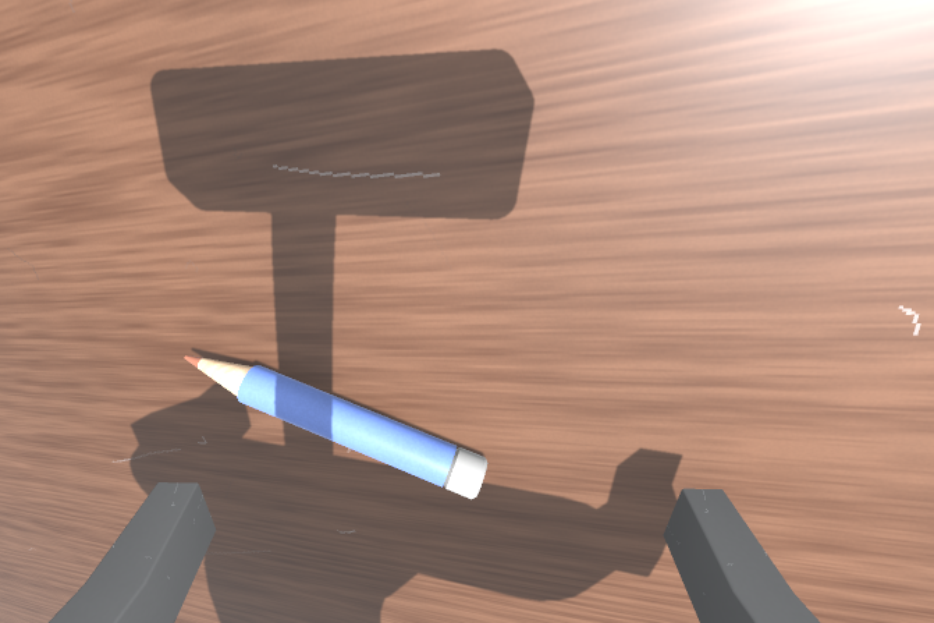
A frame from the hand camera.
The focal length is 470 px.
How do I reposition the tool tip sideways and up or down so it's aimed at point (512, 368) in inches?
0.7 in to the right; 0.8 in up
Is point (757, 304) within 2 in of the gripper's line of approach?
no
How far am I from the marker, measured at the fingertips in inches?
about 1.5 in
